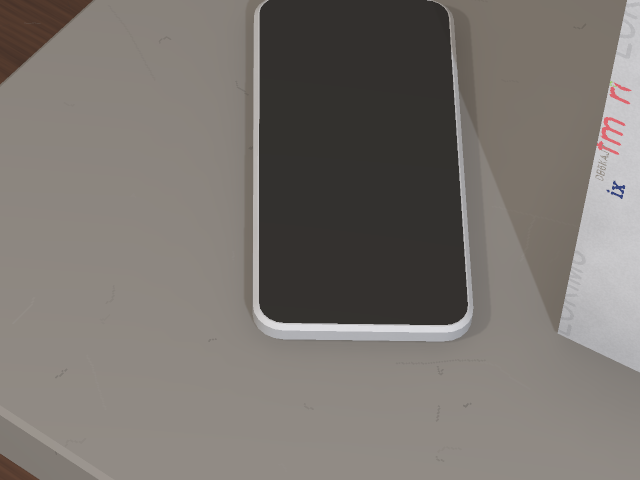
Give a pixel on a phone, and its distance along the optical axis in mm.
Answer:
(358,172), 827 mm

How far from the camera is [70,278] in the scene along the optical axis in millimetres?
803

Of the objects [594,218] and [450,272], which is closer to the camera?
[594,218]

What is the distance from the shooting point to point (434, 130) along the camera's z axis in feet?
2.757

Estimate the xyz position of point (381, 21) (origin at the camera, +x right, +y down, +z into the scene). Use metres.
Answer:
(0.023, -0.081, 0.872)

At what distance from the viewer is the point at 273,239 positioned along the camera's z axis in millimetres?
807

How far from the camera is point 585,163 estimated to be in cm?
84.5

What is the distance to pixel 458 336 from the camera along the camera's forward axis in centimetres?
79.2

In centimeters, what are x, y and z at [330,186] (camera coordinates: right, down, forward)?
(0.4, -1.9, 82.2)

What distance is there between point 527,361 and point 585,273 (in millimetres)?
42

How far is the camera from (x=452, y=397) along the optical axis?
0.780 metres

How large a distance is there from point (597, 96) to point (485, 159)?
5.3 cm

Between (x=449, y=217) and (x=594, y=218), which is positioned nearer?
(x=594, y=218)

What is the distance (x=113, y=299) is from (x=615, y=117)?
0.630ft

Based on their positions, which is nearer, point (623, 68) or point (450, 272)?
point (623, 68)

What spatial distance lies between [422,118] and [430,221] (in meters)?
0.047

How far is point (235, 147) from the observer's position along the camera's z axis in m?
0.842

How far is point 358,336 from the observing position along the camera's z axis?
78.9cm
